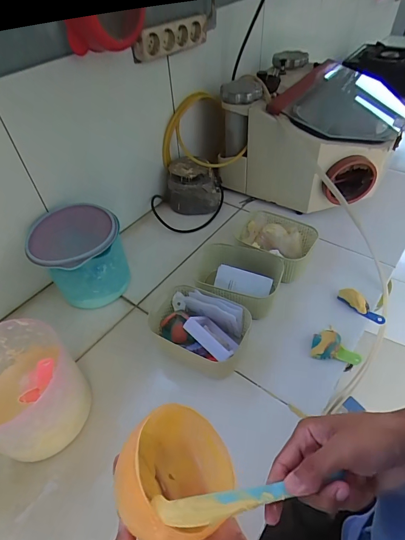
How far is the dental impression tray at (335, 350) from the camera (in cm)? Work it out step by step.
Edges: (310, 347), (361, 356)
Physical size ≈ 9.1 cm
Size in pixels = √((361 − 310)² + (356 − 347)²) = 52 px
Focal length ≈ 320 px
Depth = focal length × physical size ÷ size in pixels = 320 × 9.1 ÷ 52 = 56.0 cm
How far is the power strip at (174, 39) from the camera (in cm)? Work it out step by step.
Edges: (132, 49), (206, 29)
Physical size ≈ 17.2 cm
Size in pixels = √((206 − 132)² + (49 − 29)²) = 77 px
Depth = focal length × physical size ÷ size in pixels = 320 × 17.2 ÷ 77 = 71.5 cm
